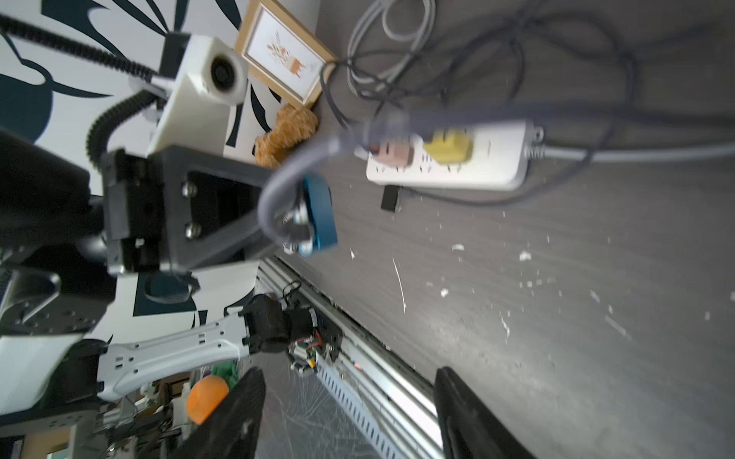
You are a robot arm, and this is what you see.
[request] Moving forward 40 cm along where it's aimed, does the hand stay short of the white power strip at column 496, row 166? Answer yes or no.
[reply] no
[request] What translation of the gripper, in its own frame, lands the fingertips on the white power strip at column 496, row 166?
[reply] right: 15.1 cm, then up: 2.3 cm, then forward: 21.7 cm
